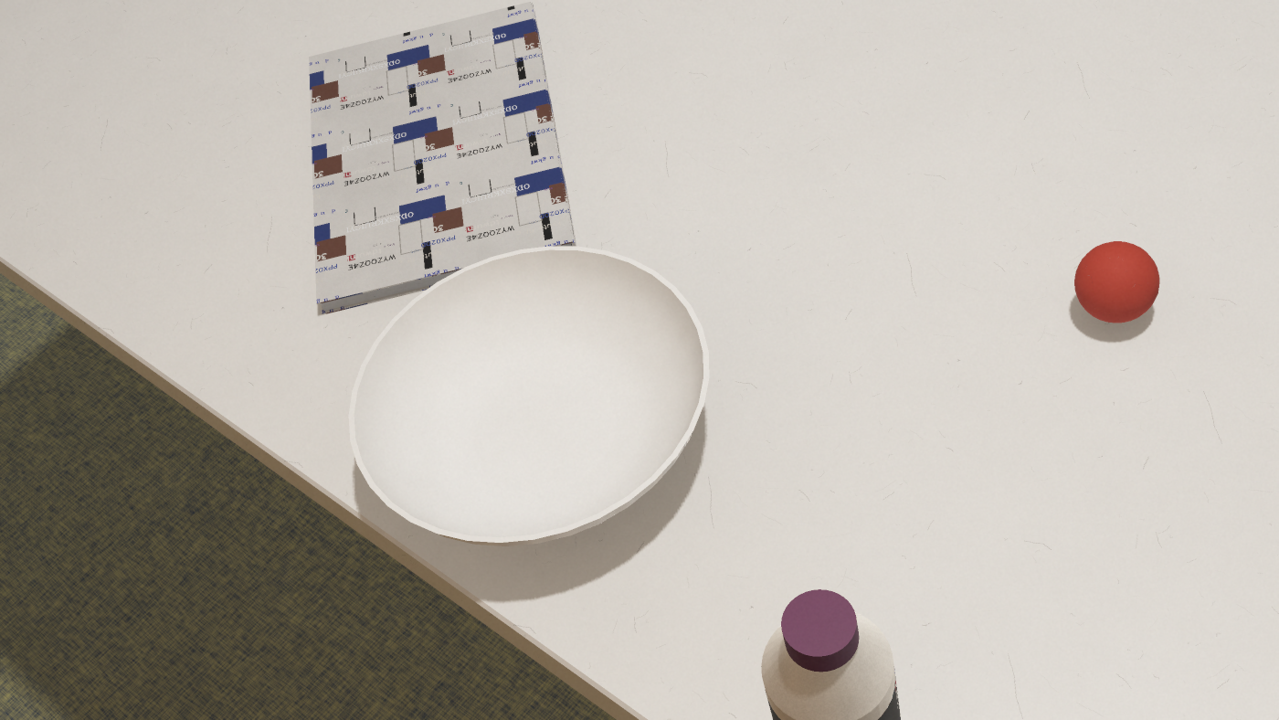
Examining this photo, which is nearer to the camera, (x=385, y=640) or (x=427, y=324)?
(x=427, y=324)

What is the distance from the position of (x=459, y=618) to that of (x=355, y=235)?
752 millimetres

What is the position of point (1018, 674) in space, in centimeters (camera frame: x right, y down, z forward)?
(17.4, 14.5, 73.4)

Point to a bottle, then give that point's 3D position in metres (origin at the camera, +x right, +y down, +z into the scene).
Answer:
(829,663), at (0.075, 0.120, 0.631)

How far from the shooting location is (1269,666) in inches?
28.14

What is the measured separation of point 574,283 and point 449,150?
0.167 meters

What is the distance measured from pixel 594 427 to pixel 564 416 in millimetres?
19

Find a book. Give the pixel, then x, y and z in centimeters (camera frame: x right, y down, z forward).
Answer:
(432, 156), at (-13.1, -12.8, 100.8)

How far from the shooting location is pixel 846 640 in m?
0.628

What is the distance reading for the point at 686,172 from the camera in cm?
97.4

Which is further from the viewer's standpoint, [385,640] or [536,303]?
[385,640]

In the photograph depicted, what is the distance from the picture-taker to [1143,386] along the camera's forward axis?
818 mm

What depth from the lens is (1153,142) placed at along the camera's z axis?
3.019ft

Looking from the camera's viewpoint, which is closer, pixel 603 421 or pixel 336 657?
pixel 603 421

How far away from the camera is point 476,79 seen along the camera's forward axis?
1046mm

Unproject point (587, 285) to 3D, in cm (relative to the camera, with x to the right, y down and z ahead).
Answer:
(-2.9, -4.2, 89.2)

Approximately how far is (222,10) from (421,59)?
0.191m

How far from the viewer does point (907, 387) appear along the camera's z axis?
2.772ft

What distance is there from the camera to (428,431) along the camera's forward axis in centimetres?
87.1
